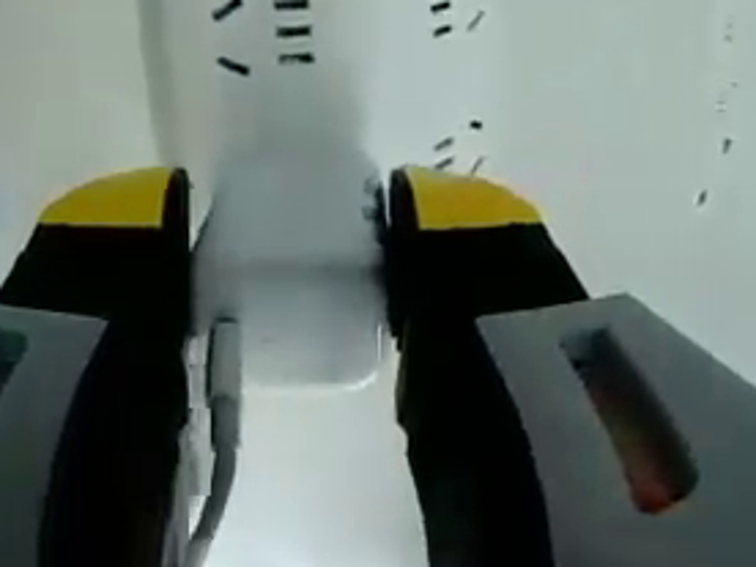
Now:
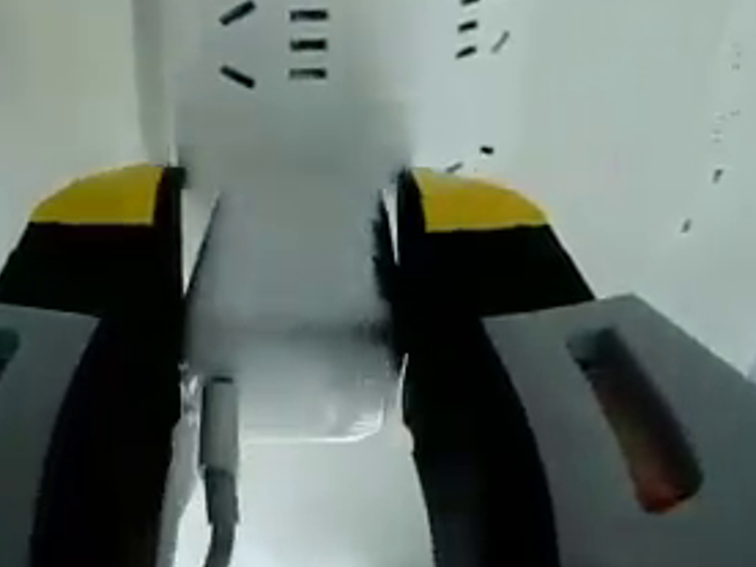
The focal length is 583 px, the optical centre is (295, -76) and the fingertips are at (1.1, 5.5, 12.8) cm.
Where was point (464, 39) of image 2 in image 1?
[439, 19]
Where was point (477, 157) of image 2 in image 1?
[467, 132]
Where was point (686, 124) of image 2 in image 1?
[683, 96]
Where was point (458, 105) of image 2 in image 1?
[440, 81]
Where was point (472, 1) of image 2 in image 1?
out of view
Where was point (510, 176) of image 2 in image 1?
[502, 169]
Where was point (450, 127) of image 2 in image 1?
[436, 102]
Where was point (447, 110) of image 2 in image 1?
[430, 86]
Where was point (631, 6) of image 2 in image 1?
out of view
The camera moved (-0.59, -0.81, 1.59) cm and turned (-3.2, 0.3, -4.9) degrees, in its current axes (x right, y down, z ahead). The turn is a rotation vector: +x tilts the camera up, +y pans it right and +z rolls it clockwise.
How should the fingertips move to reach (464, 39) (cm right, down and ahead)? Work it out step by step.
Match in image 1: (439, 19)
Lens distortion: small
With the camera's turn undone = (439, 19) rotated by (3.2, -0.3, 4.9) degrees = (427, -3)
Parallax in y = -3 - 39 = -42 px
Pixels from centre = -3 - (-76) = 73 px
Depth = (focal length * move down - pixels from centre * move ahead) / parallax = (583 * (-0.81) - 73 * 1.59) / (-42) = (-472.23 - 116.07) / (-42) = -588.3 / (-42) = 14.0 cm
Right of the camera ~ 4.2 cm
Down from the camera ~ 2.9 cm
Offset = (right, down, depth) - fingertips = (4.2, 2.9, 14.0) - (1.1, 5.5, 12.8) = (3.1, -2.6, 1.2) cm
Between the fingers? no
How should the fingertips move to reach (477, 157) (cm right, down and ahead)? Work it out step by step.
Match in image 1: (467, 132)
Lens distortion: too large to triangulate
Depth ~ 14.2 cm
Right of the camera ~ 4.9 cm
Down from the camera ~ 6.3 cm
Offset = (right, down, depth) - fingertips = (4.9, 6.3, 14.2) - (1.1, 5.5, 12.8) = (3.8, 0.8, 1.4) cm
Between the fingers? maybe
